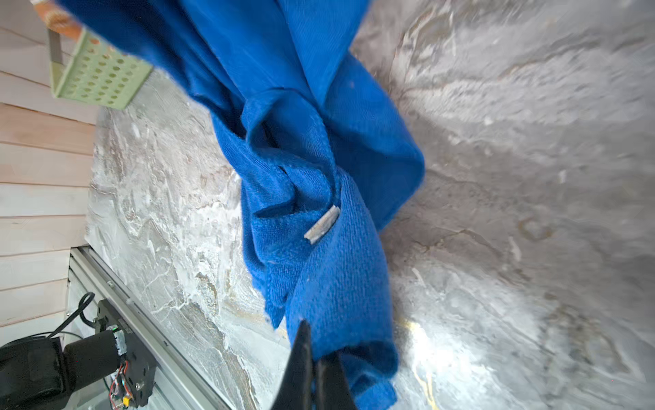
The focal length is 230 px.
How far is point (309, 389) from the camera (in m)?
0.062
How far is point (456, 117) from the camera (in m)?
0.145
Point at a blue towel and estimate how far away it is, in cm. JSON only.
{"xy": [317, 142], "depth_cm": 13.7}
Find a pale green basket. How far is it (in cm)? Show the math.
Location: (103, 76)
Opposite edges: (50, 59), (146, 78)
Span in the image = sqrt((146 - 50)^2 + (78 - 59)^2) = 98 px
Physical span: about 14.6 cm
Depth = focal length * physical span / span in the image = 230 * 14.6 / 98 = 34.3 cm
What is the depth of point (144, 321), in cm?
35.5
